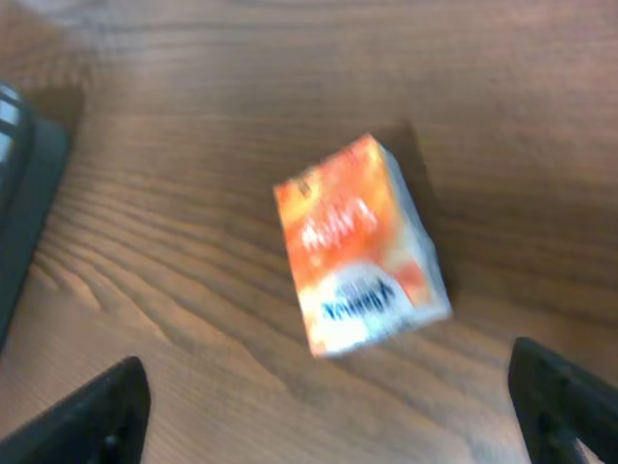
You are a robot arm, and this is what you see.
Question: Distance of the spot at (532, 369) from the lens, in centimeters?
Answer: About 8.7 centimeters.

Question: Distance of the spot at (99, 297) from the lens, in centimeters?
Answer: About 28.9 centimeters.

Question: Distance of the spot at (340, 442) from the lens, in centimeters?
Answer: About 17.4 centimeters.

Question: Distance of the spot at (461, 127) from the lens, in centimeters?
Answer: About 18.1 centimeters.

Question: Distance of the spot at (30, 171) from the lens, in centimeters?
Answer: About 34.2 centimeters.

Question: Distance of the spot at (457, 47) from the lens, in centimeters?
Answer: About 19.2 centimeters.

